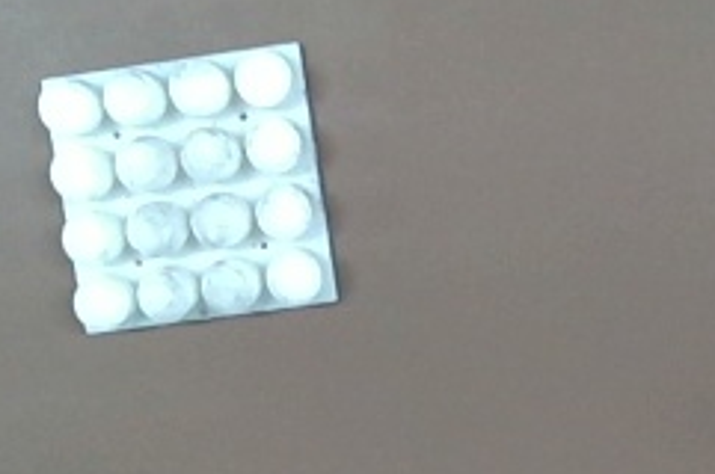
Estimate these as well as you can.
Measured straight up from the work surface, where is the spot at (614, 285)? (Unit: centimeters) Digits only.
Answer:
0.0
